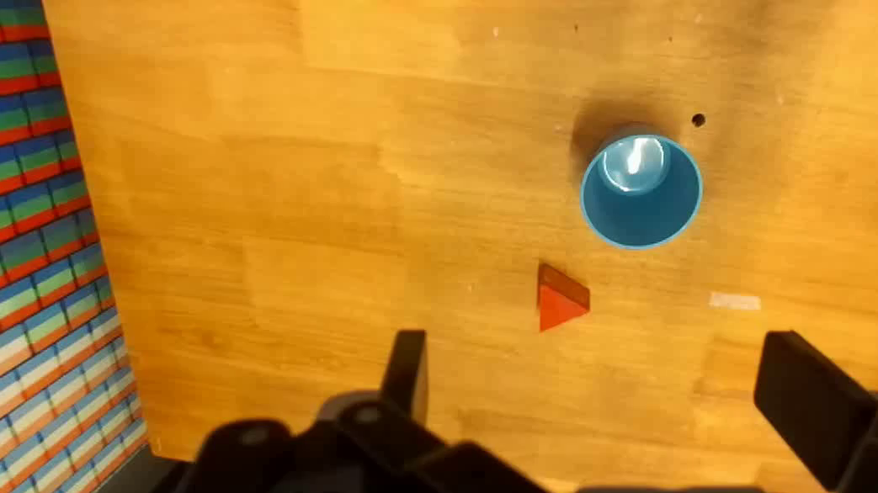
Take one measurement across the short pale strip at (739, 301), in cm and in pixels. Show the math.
Real size ≈ 4.2 cm
Edges: (709, 300), (760, 303)
Apparent size = sqrt((760 - 709)^2 + (303 - 300)^2) = 51 px
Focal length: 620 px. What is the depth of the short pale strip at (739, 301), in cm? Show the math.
Depth = focal length * real size / apparent size = 620 * 4.2 / 51 = 51.1 cm
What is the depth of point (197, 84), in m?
0.519
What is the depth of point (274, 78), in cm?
50.5
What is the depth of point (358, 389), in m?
0.630
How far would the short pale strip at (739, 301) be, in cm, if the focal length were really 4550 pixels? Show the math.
Depth = focal length * real size / apparent size = 4550 * 4.2 / 51 = 374.7 cm
